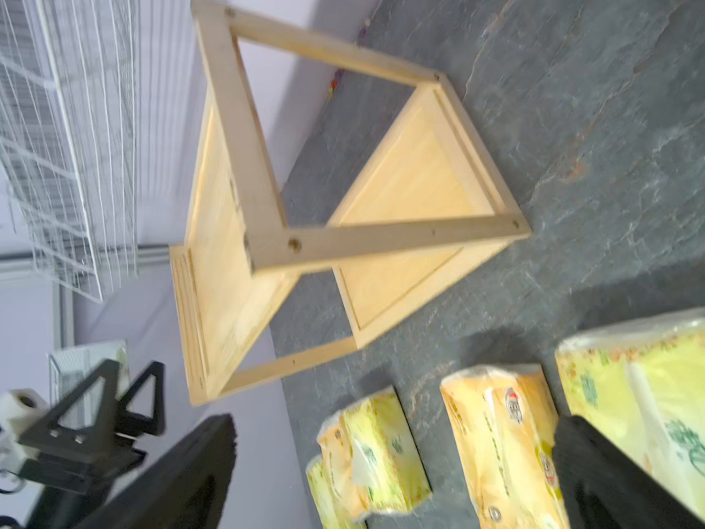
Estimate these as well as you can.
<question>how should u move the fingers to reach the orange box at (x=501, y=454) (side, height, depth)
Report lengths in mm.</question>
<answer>It's 89 mm right, 186 mm down and 123 mm forward.</answer>
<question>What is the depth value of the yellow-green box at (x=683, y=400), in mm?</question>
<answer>187 mm from the camera.</answer>
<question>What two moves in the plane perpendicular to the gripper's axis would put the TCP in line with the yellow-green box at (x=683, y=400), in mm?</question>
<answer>The alignment correction needed for the yellow-green box at (x=683, y=400) in the tool frame is 155 mm right and 67 mm down.</answer>
